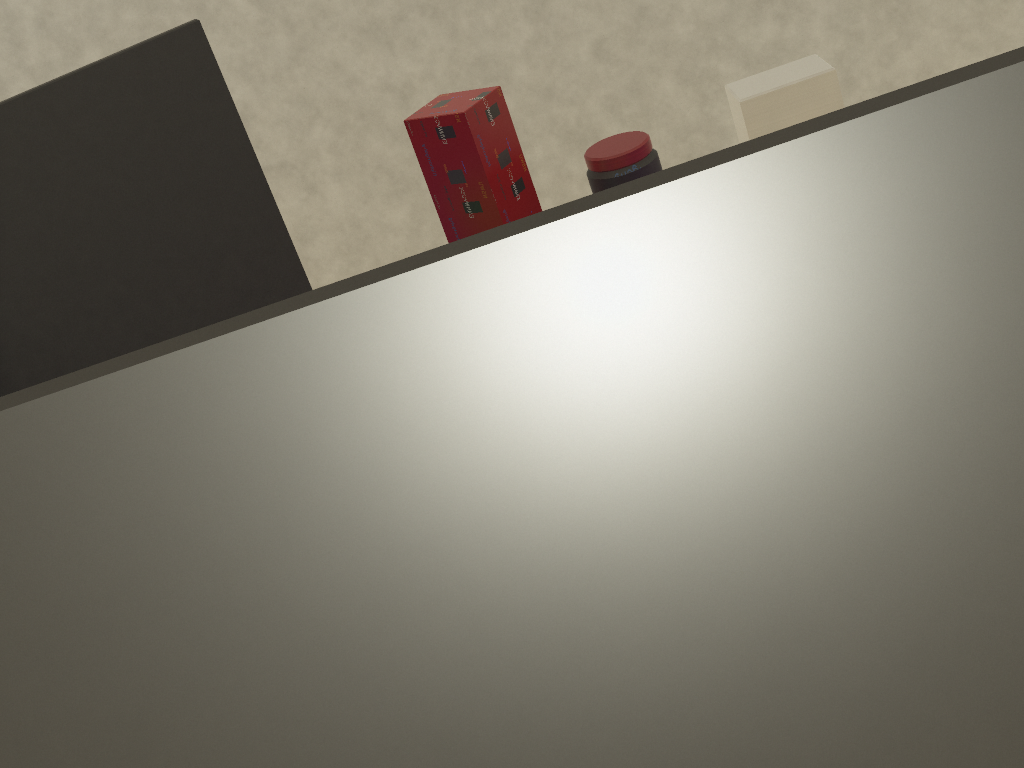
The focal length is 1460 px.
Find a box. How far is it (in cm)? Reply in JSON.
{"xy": [472, 161], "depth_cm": 138.0}
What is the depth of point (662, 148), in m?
3.60
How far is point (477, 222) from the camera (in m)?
1.42
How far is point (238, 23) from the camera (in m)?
3.58
